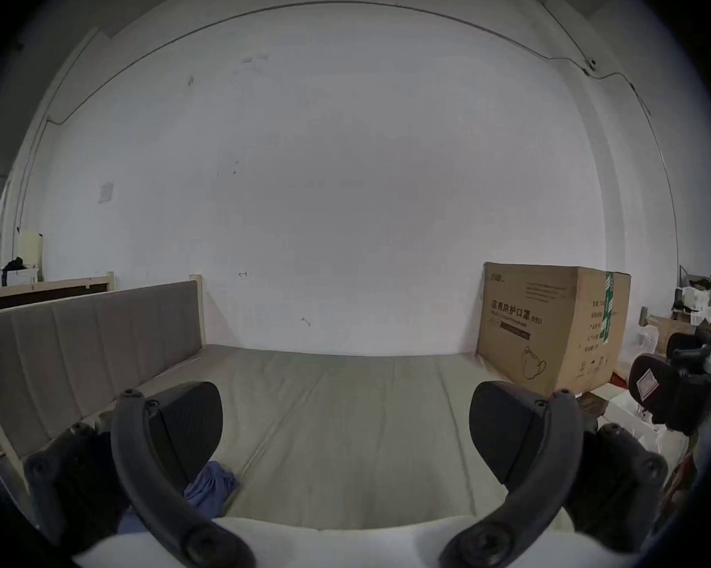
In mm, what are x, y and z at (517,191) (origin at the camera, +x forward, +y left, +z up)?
(1059, -962, 533)

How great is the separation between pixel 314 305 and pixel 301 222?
0.407 m

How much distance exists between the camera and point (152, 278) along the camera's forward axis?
3.383 ft

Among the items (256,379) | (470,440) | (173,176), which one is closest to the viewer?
(470,440)

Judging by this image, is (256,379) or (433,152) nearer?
(256,379)

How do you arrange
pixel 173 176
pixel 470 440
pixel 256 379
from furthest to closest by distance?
pixel 173 176 > pixel 256 379 > pixel 470 440

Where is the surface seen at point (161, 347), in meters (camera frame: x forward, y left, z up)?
(0.690, 0.793, -0.271)

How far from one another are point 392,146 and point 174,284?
1.252 meters

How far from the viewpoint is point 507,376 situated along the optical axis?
2.695 feet

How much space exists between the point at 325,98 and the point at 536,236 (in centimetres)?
147.1

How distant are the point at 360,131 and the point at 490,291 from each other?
1.061m

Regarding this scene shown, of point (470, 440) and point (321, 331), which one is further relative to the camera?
point (321, 331)

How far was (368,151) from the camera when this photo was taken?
1.018 m

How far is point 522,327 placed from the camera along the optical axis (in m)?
0.783

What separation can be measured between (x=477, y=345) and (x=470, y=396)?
507mm

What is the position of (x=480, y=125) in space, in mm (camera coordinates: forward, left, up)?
(1006, -753, 927)

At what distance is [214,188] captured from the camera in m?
1.002

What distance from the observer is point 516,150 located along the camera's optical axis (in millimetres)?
1026

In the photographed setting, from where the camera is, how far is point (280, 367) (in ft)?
2.982

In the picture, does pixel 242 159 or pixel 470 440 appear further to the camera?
pixel 242 159

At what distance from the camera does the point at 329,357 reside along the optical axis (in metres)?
1.060

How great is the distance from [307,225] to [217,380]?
78.8cm

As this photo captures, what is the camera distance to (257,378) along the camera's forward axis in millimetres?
785
